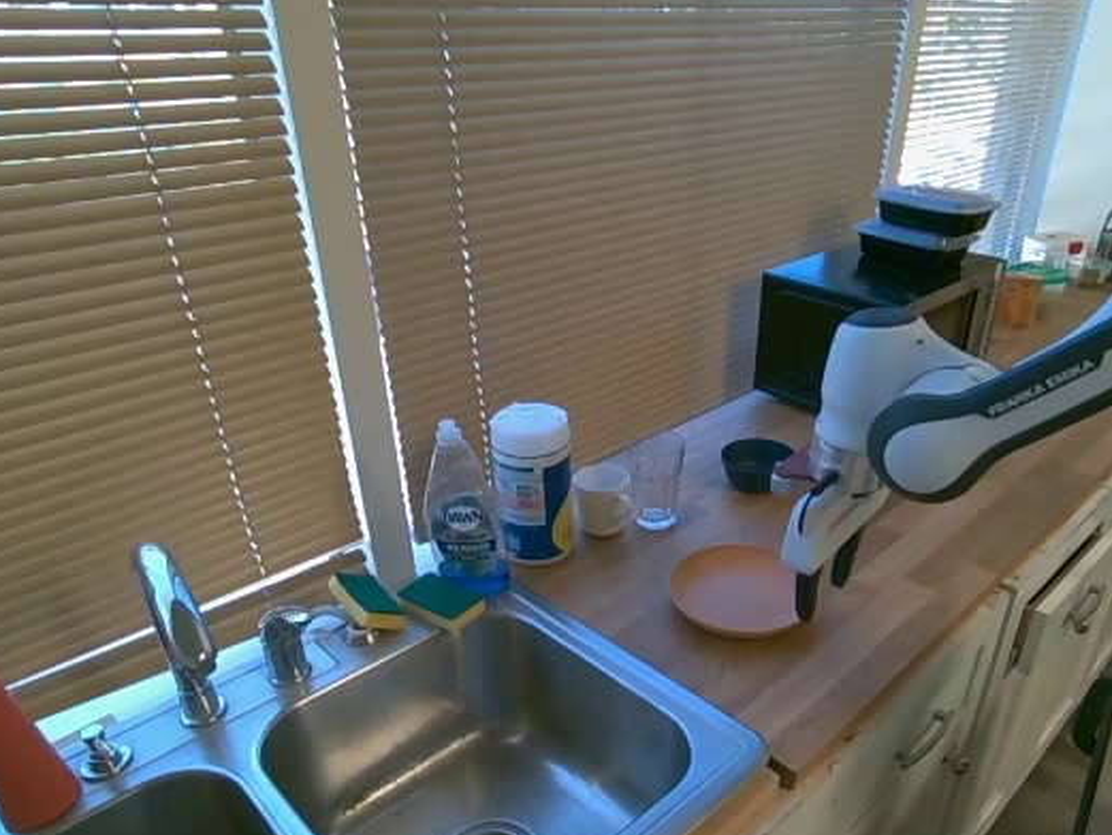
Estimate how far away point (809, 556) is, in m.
0.881
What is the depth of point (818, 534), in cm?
87.4
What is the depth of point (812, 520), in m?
0.867
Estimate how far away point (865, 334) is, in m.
0.813
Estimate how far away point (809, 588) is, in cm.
95.4
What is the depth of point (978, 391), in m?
0.709
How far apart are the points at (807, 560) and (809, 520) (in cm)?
4.5
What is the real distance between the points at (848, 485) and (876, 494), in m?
0.103
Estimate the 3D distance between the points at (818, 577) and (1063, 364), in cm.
35.9
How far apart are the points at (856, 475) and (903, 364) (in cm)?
12.3
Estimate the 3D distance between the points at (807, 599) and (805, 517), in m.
0.137
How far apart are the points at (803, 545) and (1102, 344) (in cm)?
33.0
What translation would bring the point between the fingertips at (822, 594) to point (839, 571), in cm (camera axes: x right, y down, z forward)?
2.6, -2.6, 1.9
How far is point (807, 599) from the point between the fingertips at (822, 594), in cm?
5.9
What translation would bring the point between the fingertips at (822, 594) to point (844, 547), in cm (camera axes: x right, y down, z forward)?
2.6, -5.6, 0.1
